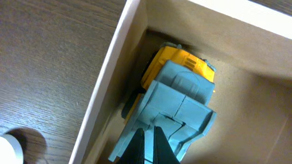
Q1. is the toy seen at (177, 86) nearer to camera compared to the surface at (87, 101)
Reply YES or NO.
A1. YES.

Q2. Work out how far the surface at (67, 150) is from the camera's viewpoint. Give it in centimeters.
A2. Approx. 17.7 cm.

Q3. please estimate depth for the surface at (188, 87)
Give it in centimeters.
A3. Approx. 9.8 cm.

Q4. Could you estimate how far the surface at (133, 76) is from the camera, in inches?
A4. Approx. 6.6 in.

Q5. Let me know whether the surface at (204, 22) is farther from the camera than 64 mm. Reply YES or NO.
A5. YES.

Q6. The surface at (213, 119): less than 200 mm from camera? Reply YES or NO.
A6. YES.

